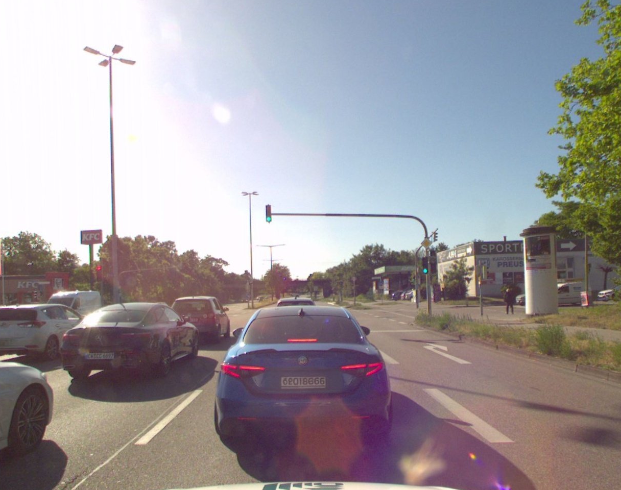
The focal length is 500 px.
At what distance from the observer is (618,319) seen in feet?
53.2

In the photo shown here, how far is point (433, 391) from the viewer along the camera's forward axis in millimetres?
7686

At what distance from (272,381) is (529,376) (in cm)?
637

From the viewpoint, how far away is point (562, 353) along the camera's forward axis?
35.0 ft

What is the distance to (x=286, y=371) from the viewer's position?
447cm

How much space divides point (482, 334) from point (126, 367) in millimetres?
11114

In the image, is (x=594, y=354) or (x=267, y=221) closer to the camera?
(x=594, y=354)

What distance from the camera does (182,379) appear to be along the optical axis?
893cm

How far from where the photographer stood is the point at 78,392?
7895 millimetres

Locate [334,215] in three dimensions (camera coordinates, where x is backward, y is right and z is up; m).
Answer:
(-25.21, 1.13, 1.38)

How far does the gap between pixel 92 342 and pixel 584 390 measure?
8.27 meters

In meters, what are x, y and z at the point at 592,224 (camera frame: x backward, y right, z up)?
(-17.73, 9.80, 0.65)

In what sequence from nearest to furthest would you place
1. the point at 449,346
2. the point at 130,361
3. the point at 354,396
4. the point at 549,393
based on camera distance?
1. the point at 354,396
2. the point at 549,393
3. the point at 130,361
4. the point at 449,346

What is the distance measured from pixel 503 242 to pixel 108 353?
176 feet

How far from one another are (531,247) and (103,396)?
2035 centimetres

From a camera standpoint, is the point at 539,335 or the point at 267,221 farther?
the point at 267,221

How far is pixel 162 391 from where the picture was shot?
307 inches

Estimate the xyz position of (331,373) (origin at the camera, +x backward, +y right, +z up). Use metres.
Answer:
(-4.59, 0.19, -1.21)

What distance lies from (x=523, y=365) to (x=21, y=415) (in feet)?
31.5

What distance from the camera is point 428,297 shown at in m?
62.5

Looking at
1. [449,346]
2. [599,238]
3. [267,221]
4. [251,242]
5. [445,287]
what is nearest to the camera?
[449,346]

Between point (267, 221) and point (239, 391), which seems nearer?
point (239, 391)

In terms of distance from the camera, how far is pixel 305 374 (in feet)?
15.1
